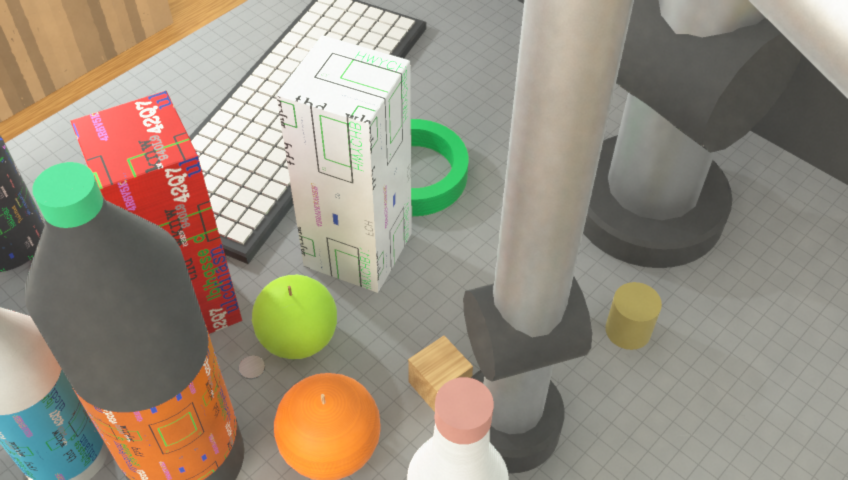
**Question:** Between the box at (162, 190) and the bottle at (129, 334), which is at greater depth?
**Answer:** the box

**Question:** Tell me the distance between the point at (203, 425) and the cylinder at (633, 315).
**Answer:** Straight line: 34.2 cm.

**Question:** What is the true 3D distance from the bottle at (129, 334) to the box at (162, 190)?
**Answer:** About 15.7 cm, straight-line.

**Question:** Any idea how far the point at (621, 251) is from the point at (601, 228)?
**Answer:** About 2.7 cm, straight-line.

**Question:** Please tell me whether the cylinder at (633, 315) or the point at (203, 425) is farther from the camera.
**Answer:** The farther one is the cylinder at (633, 315).

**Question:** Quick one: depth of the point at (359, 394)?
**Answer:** It's 66.7 cm away.

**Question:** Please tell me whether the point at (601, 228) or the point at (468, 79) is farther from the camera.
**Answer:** That's the point at (468, 79).

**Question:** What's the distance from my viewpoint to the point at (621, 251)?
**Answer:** 80.8 cm from the camera.

